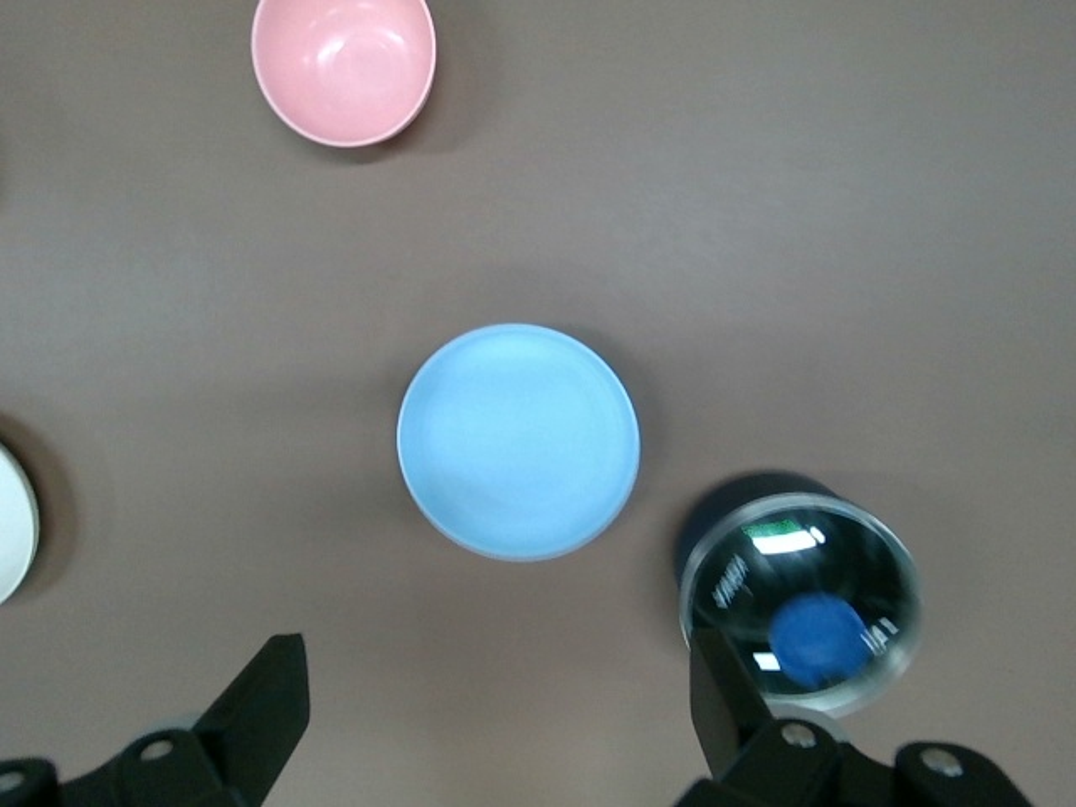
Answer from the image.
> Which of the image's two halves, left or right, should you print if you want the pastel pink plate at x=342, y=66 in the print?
left
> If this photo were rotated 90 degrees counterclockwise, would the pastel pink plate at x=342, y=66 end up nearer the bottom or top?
bottom
